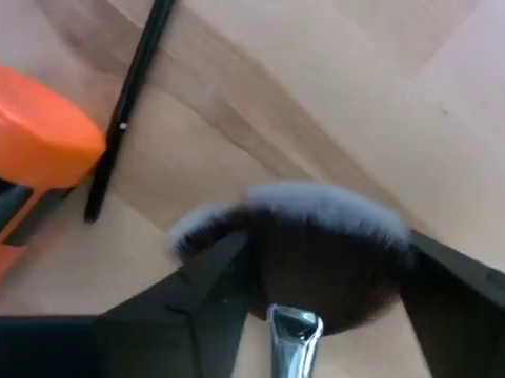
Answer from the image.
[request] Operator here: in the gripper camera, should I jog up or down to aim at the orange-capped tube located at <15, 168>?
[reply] up
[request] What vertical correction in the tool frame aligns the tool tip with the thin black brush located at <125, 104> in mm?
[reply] up 44
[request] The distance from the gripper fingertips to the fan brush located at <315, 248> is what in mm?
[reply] 15
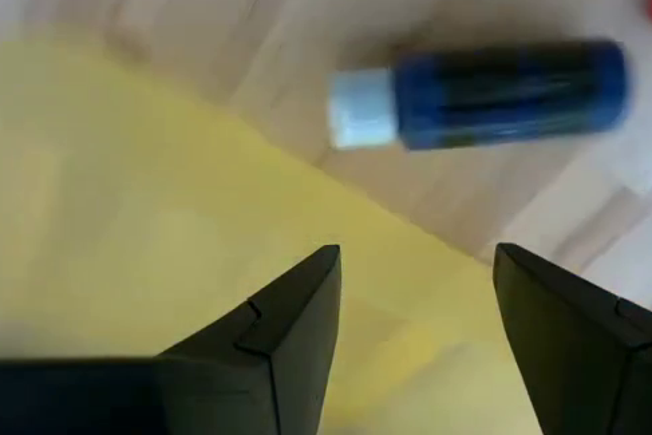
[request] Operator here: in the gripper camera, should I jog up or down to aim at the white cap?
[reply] up
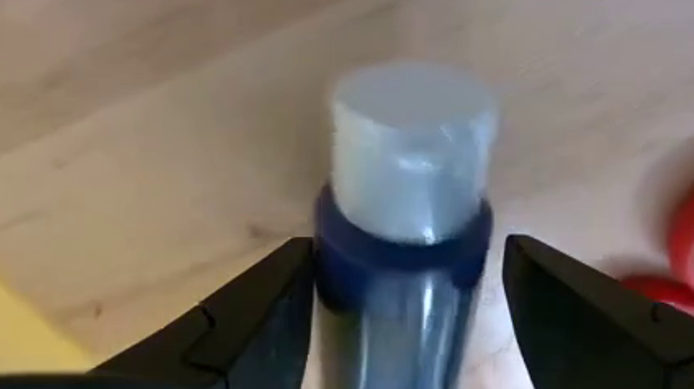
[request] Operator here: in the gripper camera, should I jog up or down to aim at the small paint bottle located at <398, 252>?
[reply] up
